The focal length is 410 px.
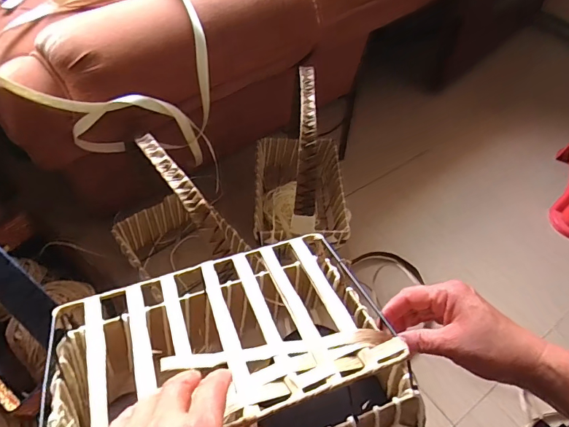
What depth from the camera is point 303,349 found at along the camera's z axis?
1.173 feet

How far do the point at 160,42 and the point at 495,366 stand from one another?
0.758m

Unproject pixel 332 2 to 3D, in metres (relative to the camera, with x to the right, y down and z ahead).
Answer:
(0.126, -0.557, 1.078)

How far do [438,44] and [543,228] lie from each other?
31.38 inches

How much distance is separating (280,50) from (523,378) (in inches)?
36.85

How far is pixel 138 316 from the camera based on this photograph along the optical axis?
396 mm

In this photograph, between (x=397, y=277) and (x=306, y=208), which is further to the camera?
(x=397, y=277)

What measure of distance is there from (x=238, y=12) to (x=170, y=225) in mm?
557

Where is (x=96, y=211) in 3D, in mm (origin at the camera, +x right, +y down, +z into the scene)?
(-516, -6, 1121)

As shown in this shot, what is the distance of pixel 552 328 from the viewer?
1.105 meters

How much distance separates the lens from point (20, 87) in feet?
2.426

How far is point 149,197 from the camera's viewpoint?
1.176 metres

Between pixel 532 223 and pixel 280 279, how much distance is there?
1161 mm

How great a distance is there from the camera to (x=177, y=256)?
1.121 m

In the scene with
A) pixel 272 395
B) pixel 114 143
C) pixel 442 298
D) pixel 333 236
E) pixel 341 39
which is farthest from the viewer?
pixel 341 39

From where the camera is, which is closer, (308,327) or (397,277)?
(308,327)

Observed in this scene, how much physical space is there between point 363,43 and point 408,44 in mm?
382

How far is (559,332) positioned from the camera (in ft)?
3.568

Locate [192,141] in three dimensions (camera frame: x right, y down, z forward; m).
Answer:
(-0.212, -0.165, 0.935)

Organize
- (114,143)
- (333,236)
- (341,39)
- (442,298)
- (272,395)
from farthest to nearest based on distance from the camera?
(341,39), (333,236), (114,143), (442,298), (272,395)

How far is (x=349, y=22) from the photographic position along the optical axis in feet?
4.224

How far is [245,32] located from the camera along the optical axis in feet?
3.187

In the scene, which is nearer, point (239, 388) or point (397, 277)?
point (239, 388)
